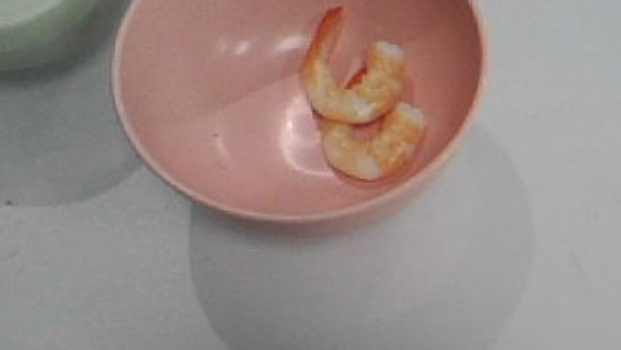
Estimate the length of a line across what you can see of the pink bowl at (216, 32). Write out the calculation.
Real size: about 13.1 cm
Edge pixels: (123, 23), (473, 110)
Size in the image = sqrt((473 - 123)^2 + (110 - 23)^2) = 361 px
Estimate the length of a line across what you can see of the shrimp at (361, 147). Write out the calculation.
Real size: about 3.9 cm
Edge pixels: (326, 155), (420, 134)
Size in the image = sqrt((420 - 326)^2 + (155 - 134)^2) = 96 px
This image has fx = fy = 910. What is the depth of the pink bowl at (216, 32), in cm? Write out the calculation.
Depth = focal length * real size / size in the image = 910 * 13.1 / 361 = 33.0 cm
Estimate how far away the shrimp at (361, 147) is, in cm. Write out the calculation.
Depth = focal length * real size / size in the image = 910 * 3.9 / 96 = 37.0 cm
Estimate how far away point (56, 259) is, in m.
0.360
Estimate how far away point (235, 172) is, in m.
0.359
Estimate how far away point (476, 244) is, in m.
0.366
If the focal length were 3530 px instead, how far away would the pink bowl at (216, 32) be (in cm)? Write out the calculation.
Depth = focal length * real size / size in the image = 3530 * 13.1 / 361 = 128.1 cm
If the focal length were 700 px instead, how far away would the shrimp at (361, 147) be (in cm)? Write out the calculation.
Depth = focal length * real size / size in the image = 700 * 3.9 / 96 = 28.4 cm
